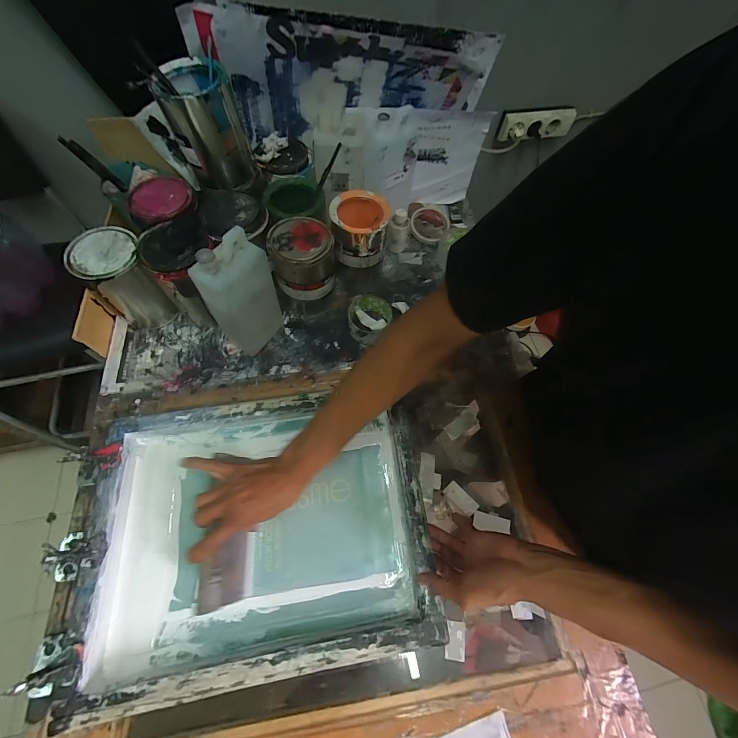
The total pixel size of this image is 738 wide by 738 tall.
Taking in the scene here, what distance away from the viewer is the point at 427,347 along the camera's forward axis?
0.362 m

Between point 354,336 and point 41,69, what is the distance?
0.740 metres

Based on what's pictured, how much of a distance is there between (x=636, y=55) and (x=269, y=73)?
0.993 meters

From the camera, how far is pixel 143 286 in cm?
55.6

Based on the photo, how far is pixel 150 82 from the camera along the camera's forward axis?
0.446 metres

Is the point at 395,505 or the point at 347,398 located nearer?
the point at 347,398

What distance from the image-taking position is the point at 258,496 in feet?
1.277

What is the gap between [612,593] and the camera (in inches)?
12.15

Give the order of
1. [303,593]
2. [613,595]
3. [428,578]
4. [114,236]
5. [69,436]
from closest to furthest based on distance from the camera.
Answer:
[613,595] < [428,578] < [303,593] < [114,236] < [69,436]

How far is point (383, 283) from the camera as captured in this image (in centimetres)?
67.8

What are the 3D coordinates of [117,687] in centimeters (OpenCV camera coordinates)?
(-29.9, 37.8, 37.6)

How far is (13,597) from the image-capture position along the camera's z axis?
111.7cm

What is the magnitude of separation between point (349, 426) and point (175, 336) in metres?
0.435

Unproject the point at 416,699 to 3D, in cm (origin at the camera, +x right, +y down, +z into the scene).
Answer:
(6.0, 42.1, 40.3)

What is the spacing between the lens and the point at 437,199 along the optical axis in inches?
31.16

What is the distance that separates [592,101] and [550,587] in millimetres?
1259

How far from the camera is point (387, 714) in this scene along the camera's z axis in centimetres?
39.4

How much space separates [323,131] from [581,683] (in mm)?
917

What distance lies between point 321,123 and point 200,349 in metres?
0.460

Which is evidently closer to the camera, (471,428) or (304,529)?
(304,529)

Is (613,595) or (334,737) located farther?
(334,737)

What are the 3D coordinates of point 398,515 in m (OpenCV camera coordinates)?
(0.045, 0.224, 0.485)

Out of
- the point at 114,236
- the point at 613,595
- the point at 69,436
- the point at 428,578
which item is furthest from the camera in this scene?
the point at 69,436
